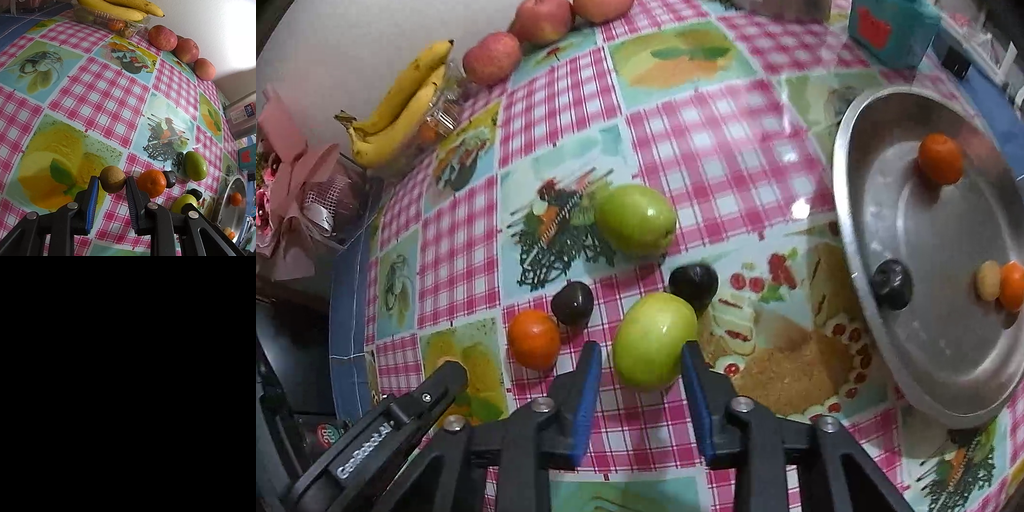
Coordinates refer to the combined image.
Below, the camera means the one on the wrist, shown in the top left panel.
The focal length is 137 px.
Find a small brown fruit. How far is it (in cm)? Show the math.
Pixel: (112, 179)
Edges: (107, 166), (117, 192)
Apparent span = sqrt((117 - 107)^2 + (192 - 166)^2) = 28 px
Physical span ≈ 2.6 cm
Distance from the camera = focal length * physical span / apparent span = 137 * 2.6 / 28 = 12.7 cm
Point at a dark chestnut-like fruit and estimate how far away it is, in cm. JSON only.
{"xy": [170, 179], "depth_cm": 17.1}
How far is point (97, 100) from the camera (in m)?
0.186
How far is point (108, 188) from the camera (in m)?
0.118
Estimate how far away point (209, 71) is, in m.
0.271
